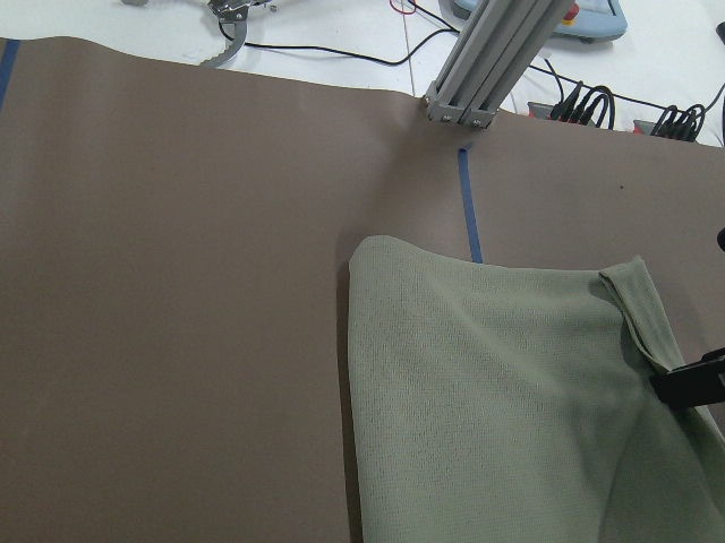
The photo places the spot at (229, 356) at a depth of 37.7 centimetres.
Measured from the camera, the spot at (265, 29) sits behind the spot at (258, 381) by 28.4 centimetres.
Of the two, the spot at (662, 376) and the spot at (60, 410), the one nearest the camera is the spot at (60, 410).
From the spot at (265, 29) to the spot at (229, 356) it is 46.3 centimetres.
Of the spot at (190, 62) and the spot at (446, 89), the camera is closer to the spot at (446, 89).
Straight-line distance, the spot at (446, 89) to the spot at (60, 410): 40.5 centimetres.
